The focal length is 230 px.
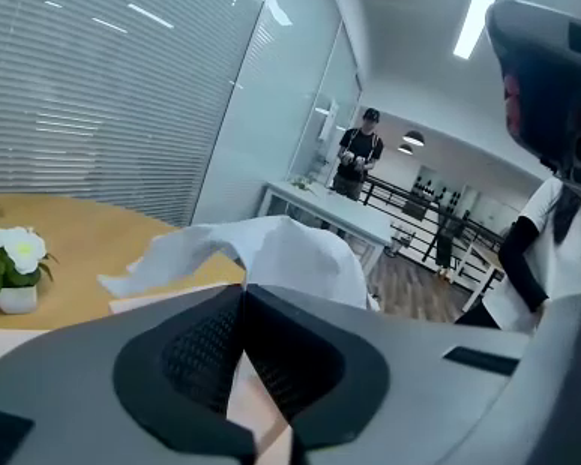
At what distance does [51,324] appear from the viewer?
24.1cm

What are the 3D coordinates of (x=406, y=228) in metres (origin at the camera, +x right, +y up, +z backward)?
(2.185, 0.009, -4.275)

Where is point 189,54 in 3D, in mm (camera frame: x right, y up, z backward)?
(-378, 699, -654)

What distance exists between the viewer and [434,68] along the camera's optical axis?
3.173 metres

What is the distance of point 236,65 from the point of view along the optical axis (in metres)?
0.898

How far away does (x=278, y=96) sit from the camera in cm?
137.2

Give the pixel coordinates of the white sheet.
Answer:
(285,254)

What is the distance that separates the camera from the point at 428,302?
9.071 ft

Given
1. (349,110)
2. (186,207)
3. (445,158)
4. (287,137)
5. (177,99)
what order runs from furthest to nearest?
(445,158) → (349,110) → (287,137) → (186,207) → (177,99)

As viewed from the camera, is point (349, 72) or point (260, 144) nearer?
point (260, 144)

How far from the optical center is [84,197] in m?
0.594

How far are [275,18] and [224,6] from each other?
0.433 m

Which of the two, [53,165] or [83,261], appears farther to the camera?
[53,165]

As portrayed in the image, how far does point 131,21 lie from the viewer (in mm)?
395

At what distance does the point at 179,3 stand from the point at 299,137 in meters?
1.616

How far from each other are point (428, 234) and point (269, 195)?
11.642ft

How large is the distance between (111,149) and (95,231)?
354mm

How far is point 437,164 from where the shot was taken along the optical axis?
5.014 meters
